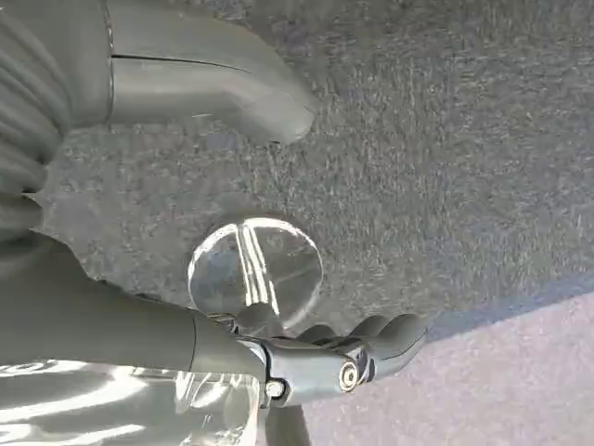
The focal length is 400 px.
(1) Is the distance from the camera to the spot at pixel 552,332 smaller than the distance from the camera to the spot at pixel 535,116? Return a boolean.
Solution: False
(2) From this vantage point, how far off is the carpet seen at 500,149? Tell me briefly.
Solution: Estimated at 983 mm.
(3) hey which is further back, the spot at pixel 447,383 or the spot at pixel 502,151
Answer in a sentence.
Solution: It's the spot at pixel 447,383.
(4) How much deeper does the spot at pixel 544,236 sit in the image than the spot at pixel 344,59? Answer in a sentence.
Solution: The spot at pixel 544,236 sits 335 mm further back.
